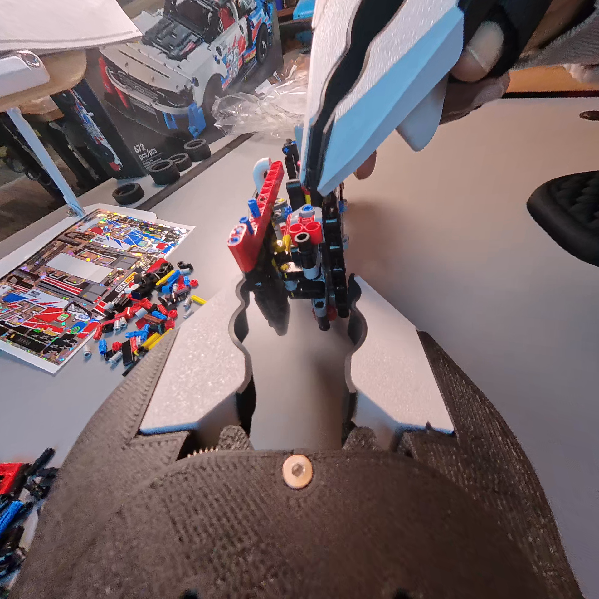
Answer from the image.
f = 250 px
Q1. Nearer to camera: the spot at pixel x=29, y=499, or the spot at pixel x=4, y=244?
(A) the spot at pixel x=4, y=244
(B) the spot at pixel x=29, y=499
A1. (B)

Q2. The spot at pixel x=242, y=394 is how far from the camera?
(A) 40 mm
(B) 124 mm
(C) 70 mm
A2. (C)

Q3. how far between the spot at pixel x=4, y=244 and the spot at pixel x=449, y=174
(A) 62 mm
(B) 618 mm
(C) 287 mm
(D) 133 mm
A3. (B)

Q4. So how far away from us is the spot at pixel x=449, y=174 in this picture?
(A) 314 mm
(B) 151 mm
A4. (A)

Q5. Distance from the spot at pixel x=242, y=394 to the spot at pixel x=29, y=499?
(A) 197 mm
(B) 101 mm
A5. (A)

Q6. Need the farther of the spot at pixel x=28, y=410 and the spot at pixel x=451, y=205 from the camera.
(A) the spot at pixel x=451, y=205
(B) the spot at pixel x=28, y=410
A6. (A)

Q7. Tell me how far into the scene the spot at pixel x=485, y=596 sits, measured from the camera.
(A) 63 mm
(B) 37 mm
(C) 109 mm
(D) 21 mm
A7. (B)

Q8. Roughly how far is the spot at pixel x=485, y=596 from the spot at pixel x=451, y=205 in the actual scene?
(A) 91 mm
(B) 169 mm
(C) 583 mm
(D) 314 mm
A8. (D)

